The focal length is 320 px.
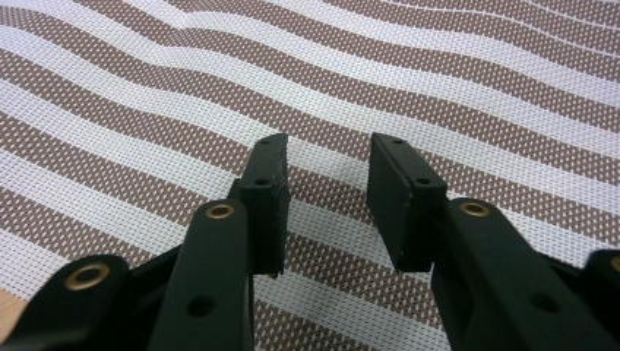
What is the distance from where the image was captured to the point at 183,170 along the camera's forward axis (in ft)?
0.383

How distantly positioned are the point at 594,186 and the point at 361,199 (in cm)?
9.0

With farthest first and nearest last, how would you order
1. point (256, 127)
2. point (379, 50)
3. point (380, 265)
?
1. point (379, 50)
2. point (256, 127)
3. point (380, 265)

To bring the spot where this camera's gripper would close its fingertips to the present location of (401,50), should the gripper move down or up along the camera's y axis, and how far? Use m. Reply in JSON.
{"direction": "up", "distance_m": 0.054}

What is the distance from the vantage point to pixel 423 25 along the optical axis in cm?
15.5

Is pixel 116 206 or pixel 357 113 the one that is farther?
pixel 357 113

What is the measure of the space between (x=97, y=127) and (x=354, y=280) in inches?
4.47

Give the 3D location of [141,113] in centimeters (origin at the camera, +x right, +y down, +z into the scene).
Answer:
(-6.8, -2.5, 12.8)

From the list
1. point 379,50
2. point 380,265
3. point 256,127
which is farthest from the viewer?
point 379,50

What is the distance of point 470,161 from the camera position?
12.3 centimetres

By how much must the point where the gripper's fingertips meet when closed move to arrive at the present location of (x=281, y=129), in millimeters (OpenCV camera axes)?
(-16, -14, 19)

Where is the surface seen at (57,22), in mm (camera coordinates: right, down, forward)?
(-119, -72, 148)

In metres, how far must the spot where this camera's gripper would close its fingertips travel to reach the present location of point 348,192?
0.017

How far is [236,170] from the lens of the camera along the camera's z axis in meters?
0.117

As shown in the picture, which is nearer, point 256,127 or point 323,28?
point 256,127

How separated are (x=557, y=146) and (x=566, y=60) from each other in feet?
0.164

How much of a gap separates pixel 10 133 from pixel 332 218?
0.418ft

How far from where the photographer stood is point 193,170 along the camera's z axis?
0.383 feet

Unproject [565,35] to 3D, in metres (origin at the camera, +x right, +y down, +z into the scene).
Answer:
(0.125, -0.068, 0.154)

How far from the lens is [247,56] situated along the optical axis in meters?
0.143

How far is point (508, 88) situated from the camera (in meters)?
0.138

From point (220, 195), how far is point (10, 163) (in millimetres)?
79

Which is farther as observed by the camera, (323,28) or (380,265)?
(323,28)

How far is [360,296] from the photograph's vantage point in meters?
0.101

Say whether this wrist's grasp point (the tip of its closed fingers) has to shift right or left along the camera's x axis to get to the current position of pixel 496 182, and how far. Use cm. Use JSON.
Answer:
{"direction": "right", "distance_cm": 6.6}

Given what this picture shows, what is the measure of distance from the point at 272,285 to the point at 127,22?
14.1 cm

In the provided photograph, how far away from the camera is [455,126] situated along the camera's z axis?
0.426ft
